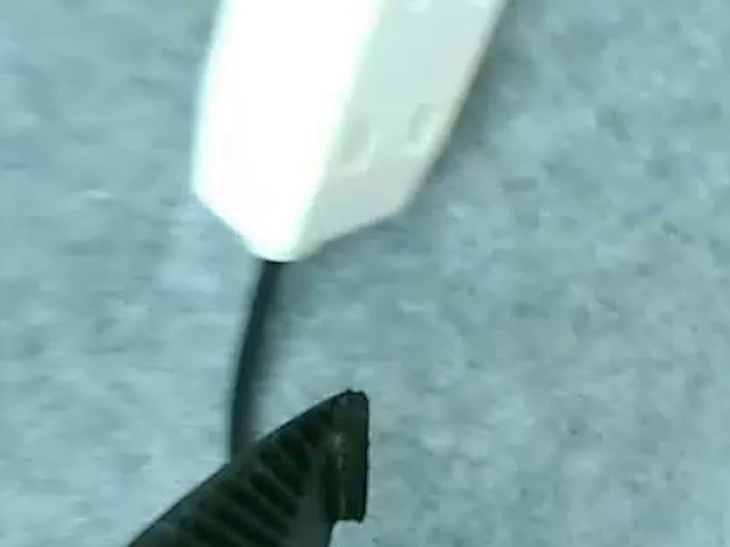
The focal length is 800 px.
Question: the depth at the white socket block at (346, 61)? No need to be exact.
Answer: approximately 10cm

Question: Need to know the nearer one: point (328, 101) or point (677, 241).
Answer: point (328, 101)

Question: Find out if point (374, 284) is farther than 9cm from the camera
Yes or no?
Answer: yes

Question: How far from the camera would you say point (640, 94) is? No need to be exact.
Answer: approximately 13cm

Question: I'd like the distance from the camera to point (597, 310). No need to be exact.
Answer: approximately 15cm

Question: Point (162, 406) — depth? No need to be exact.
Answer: approximately 16cm

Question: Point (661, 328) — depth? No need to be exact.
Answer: approximately 15cm

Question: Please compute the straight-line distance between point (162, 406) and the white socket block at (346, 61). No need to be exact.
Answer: approximately 9cm

